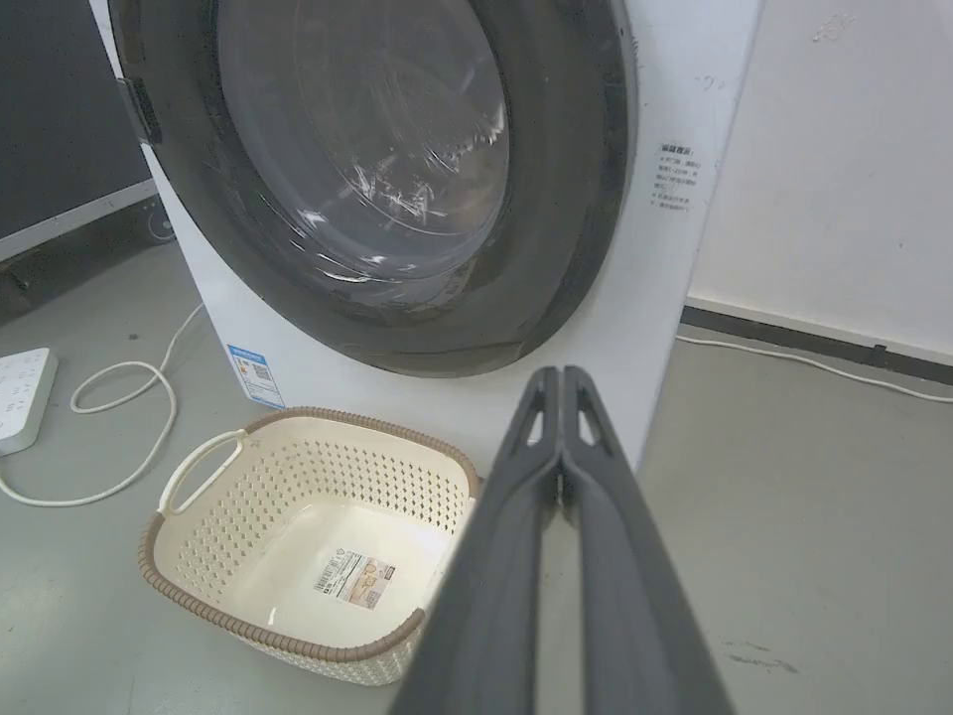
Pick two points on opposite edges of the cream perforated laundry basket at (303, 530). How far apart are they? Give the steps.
Real size ~ 25.9 cm
Opposite edges: (256, 647), (350, 415)
Size in the image = sqrt((350 - 256)**2 + (647 - 415)**2) = 250 px
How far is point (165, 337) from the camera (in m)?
0.93
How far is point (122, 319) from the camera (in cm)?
97.3
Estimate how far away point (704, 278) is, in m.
0.96
